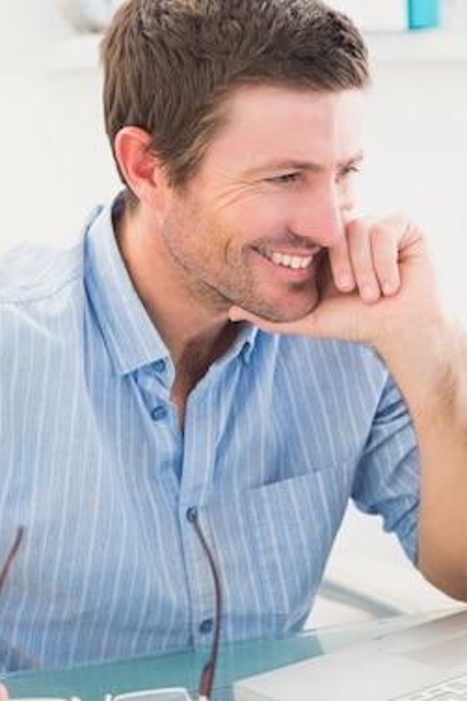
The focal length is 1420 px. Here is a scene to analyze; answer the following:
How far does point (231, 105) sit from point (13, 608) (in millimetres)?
572

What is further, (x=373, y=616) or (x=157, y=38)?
(x=373, y=616)

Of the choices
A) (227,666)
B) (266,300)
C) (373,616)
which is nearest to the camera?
(227,666)

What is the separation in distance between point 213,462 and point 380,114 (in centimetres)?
147

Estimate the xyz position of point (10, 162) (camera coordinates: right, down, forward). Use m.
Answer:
(-0.40, -0.34, 2.55)

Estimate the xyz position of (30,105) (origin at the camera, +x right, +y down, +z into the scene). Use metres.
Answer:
(-0.36, -0.44, 2.55)

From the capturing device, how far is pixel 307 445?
159 cm

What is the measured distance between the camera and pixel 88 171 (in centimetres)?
259

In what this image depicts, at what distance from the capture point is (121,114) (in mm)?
1613

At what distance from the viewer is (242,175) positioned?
150 centimetres

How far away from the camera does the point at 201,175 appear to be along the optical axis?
153 cm

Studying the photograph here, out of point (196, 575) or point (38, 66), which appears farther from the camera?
point (38, 66)

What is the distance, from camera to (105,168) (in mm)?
2604

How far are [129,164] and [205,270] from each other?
16 centimetres

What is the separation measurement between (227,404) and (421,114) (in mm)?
1487

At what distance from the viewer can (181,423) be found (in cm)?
152

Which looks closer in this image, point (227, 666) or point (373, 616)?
point (227, 666)

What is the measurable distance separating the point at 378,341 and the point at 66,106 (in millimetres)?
1204

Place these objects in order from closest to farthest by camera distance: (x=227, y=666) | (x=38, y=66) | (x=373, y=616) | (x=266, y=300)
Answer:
(x=227, y=666) < (x=266, y=300) < (x=373, y=616) < (x=38, y=66)

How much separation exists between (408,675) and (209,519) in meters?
0.39

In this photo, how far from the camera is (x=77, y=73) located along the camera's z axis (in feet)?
8.45

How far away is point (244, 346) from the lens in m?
1.57

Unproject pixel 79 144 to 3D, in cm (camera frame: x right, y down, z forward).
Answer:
(-28, -37, 258)
